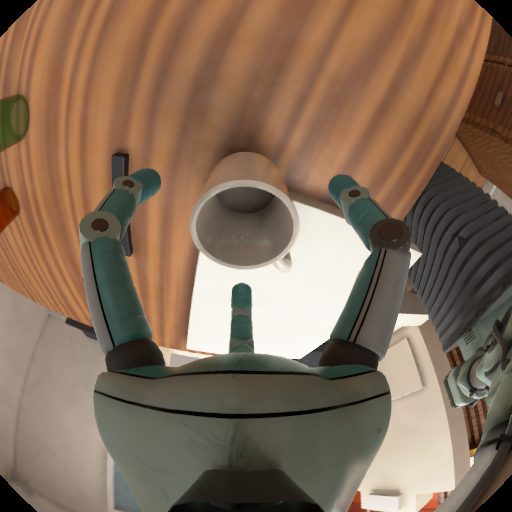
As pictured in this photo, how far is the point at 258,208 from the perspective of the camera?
0.193 meters

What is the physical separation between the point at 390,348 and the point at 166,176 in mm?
1269

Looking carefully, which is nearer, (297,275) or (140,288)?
(297,275)

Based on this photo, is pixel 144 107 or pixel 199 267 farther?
pixel 199 267

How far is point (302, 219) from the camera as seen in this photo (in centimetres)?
21.0

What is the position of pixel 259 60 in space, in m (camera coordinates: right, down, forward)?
(0.003, -0.170, 0.118)

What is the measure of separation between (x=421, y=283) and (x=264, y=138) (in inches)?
28.43

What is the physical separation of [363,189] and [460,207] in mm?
551

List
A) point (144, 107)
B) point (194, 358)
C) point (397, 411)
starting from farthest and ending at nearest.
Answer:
point (194, 358) > point (397, 411) > point (144, 107)

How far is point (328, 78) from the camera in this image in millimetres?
127

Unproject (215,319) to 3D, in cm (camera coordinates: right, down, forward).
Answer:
(-7.4, 11.5, 35.1)

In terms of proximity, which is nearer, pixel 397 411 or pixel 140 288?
pixel 140 288

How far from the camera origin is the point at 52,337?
5.644 feet

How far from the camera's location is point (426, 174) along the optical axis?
187 millimetres

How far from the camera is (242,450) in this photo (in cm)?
1.8

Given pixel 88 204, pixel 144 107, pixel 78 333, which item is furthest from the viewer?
pixel 78 333

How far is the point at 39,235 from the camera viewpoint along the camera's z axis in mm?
223

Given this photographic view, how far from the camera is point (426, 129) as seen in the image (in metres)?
0.146

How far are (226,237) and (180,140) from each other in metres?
0.111

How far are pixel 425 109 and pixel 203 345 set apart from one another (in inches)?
23.21

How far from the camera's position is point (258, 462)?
0.66 inches

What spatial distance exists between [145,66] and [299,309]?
39.4 centimetres

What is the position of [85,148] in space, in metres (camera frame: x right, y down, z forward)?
(-0.197, -0.124, 0.152)
